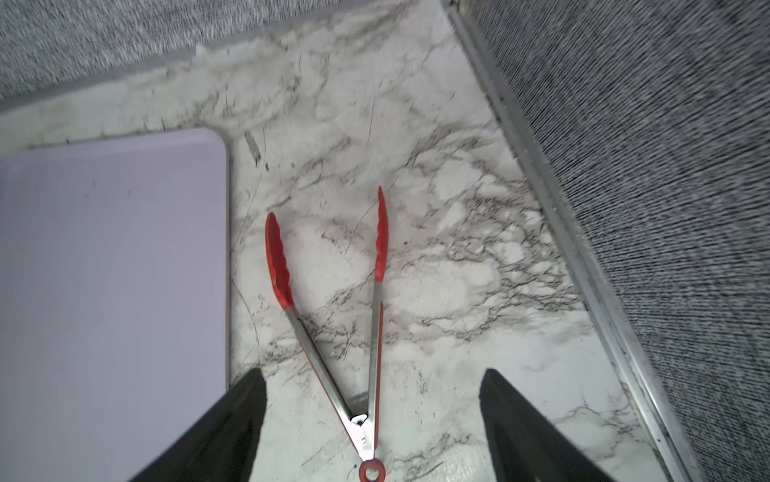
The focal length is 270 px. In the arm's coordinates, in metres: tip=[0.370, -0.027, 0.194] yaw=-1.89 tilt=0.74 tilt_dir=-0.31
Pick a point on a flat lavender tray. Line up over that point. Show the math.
Flat lavender tray: pixel (112, 271)
Where the gripper would land: (372, 337)
Error right in the picture ≈ -0.277 m
Error up in the picture ≈ 0.062 m
Picture right, in the arm's axes = (cos(yaw), sin(yaw)) = (cos(-1.89), sin(-1.89)) = (-0.314, -0.949)
Picture up, in the arm's axes = (-sin(yaw), cos(yaw)) = (0.949, -0.314)
Move = error right × picture right + error up × picture up = -0.277 × (-0.314, -0.949) + 0.062 × (0.949, -0.314) = (0.146, 0.243) m
New position = tip + move = (0.370, -0.027) + (0.146, 0.243) = (0.516, 0.216) m
Distance to move = √(0.146² + 0.243²) = 0.283 m
Already lined up (within 0.02 m)? 0.283 ≥ 0.02, so no
